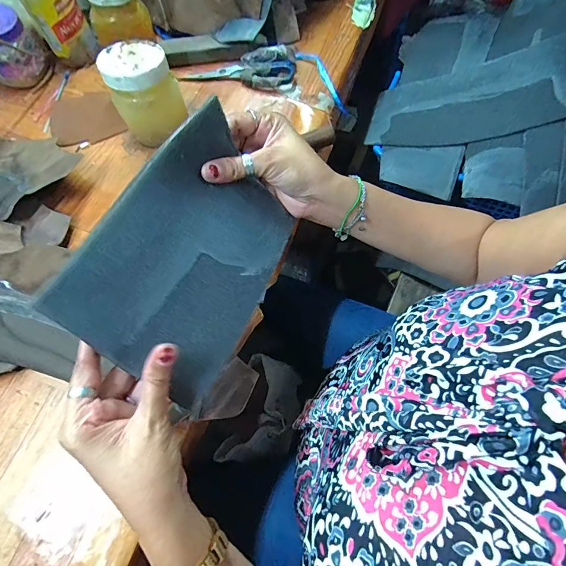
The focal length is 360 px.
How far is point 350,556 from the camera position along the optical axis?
214 millimetres

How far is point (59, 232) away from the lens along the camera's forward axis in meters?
0.454

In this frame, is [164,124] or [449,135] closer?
[164,124]

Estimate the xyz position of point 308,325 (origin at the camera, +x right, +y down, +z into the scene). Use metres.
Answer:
(0.058, 0.095, 0.813)

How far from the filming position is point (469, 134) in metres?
0.613

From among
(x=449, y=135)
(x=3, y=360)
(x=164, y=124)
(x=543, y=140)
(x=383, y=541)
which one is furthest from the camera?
(x=449, y=135)

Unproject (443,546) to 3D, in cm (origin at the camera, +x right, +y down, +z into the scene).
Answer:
(7.8, 12.8, 17.6)

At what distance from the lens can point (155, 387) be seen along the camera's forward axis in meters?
0.258

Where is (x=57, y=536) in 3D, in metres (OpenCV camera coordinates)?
(-0.208, 0.234, 0.336)

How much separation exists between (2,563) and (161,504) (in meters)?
0.221

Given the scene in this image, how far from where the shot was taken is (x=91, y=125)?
21.52 inches

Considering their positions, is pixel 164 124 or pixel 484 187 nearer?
pixel 164 124

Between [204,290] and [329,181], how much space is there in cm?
15.1

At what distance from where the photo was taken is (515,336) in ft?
0.698

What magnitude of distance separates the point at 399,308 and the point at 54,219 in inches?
23.32

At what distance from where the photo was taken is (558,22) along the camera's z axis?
578mm

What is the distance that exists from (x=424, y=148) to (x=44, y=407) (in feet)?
2.214

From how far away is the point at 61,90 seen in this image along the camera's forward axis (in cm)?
58.7

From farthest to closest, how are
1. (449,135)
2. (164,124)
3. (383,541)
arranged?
(449,135)
(164,124)
(383,541)

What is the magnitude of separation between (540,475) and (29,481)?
422 mm

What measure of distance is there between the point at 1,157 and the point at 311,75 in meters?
0.473

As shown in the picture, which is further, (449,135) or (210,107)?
(449,135)

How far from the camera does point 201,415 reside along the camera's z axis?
1.097 ft
